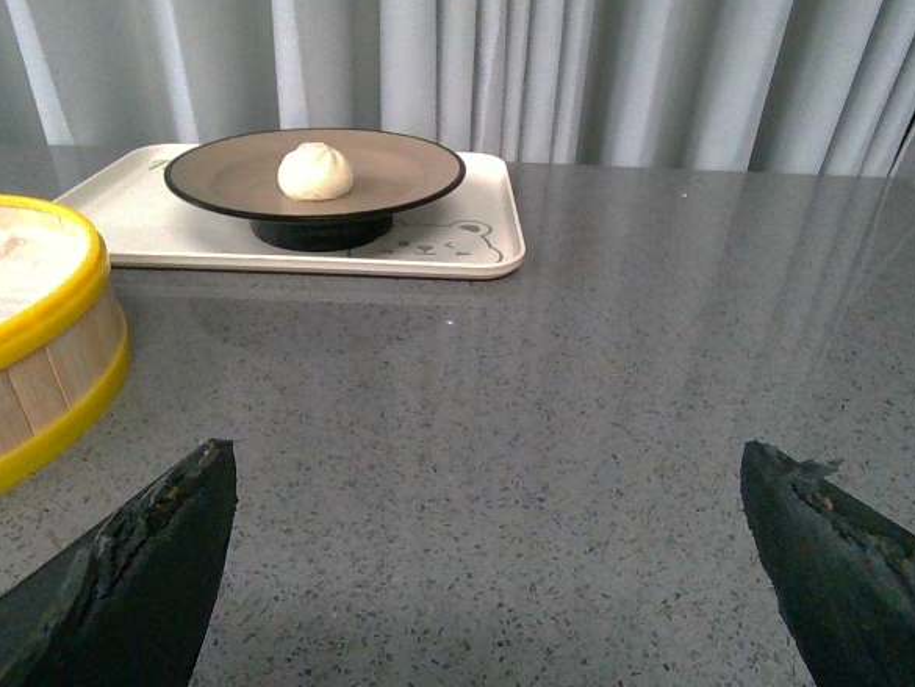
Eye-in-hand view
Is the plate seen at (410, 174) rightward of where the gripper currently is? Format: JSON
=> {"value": false}
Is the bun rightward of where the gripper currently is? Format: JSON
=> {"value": false}
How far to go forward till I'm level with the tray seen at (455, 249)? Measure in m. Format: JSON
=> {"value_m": 0.354}
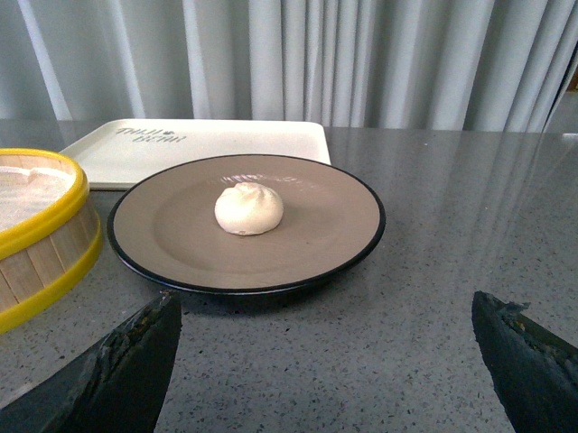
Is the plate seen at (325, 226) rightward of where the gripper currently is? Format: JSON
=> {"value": true}
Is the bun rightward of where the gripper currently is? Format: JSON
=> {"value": false}
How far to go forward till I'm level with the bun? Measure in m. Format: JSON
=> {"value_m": 0.183}
